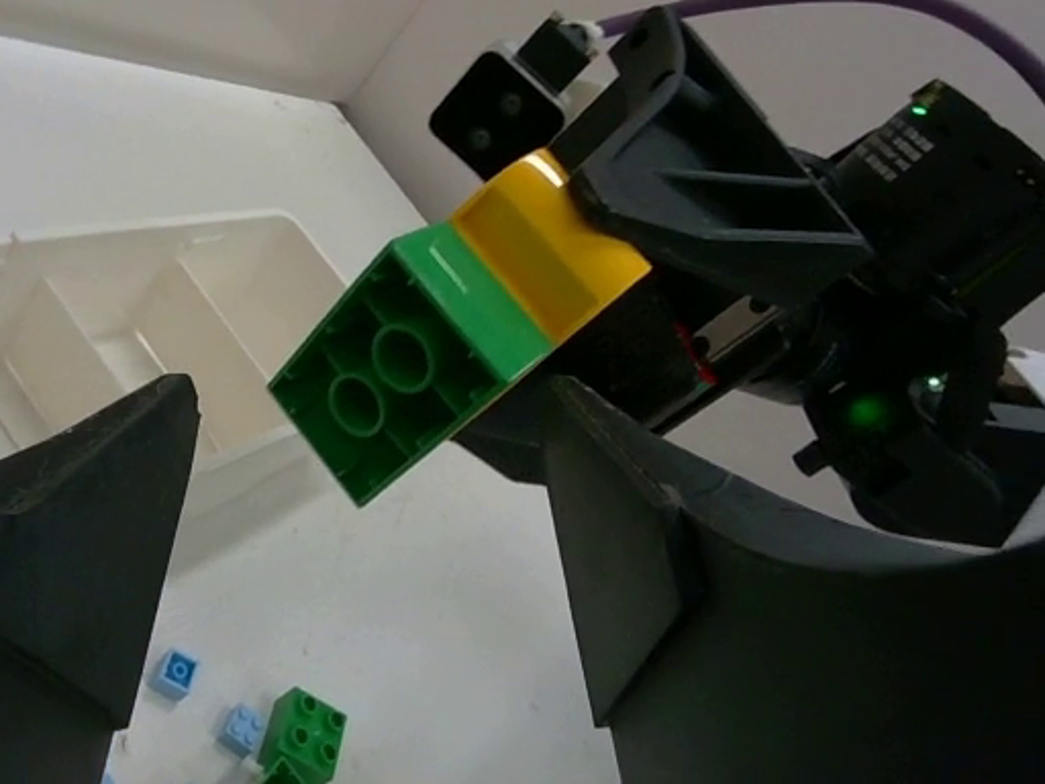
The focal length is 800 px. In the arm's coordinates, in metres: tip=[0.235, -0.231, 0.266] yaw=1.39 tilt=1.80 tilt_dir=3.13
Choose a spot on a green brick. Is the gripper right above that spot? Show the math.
Green brick: at (419, 346)
Where the gripper would land: (377, 392)
Gap right in the image ≈ 0.002 m
Gap up in the image ≈ 0.002 m
Image right, in the arm's axes = (cos(yaw), sin(yaw)) = (cos(1.39), sin(1.39)) = (0.180, 0.984)
Image up, in the arm's axes = (-sin(yaw), cos(yaw)) = (-0.984, 0.180)
Move = gap right * image right + gap up * image up = 0.002 * (0.180, 0.984) + 0.002 * (-0.984, 0.180) = (-0.002, 0.002) m
New position = tip + move = (0.235, -0.231) + (-0.002, 0.002) = (0.233, -0.229) m
Length of the move = sqrt((-0.002)^2 + 0.002^2) = 0.003 m
Lined up (within 0.02 m)? 0.003 < 0.02, so yes
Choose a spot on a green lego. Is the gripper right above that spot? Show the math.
Green lego: at (307, 731)
Where the gripper would land: (377, 392)
Gap right in the image ≈ 0.123 m (as if seen from straight overhead; perspective puts the point's pixel left of the landing spot)
Gap up in the image ≈ 0.074 m (as if seen from straight overhead; perspective puts the point's pixel below the landing spot)
Image right, in the arm's axes = (cos(yaw), sin(yaw)) = (cos(1.39), sin(1.39)) = (0.180, 0.984)
Image up, in the arm's axes = (-sin(yaw), cos(yaw)) = (-0.984, 0.180)
Move = gap right * image right + gap up * image up = 0.123 * (0.180, 0.984) + 0.074 * (-0.984, 0.180) = (-0.051, 0.134) m
New position = tip + move = (0.235, -0.231) + (-0.051, 0.134) = (0.184, -0.097) m
Length of the move = sqrt((-0.051)^2 + 0.134^2) = 0.143 m
Lined up (within 0.02 m)? 0.143 >= 0.02, so no
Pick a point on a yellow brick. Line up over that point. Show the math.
Yellow brick: at (564, 272)
Where the gripper would land: (377, 392)
Gap right in the image ≈ 0.015 m
Gap up in the image ≈ 0.007 m
Image right, in the arm's axes = (cos(yaw), sin(yaw)) = (cos(1.39), sin(1.39)) = (0.180, 0.984)
Image up, in the arm's axes = (-sin(yaw), cos(yaw)) = (-0.984, 0.180)
Move = gap right * image right + gap up * image up = 0.015 * (0.180, 0.984) + 0.007 * (-0.984, 0.180) = (-0.004, 0.016) m
New position = tip + move = (0.235, -0.231) + (-0.004, 0.016) = (0.231, -0.215) m
Length of the move = sqrt((-0.004)^2 + 0.016^2) = 0.016 m
Lined up before moving (within 0.02 m)? 0.016 < 0.02, so yes
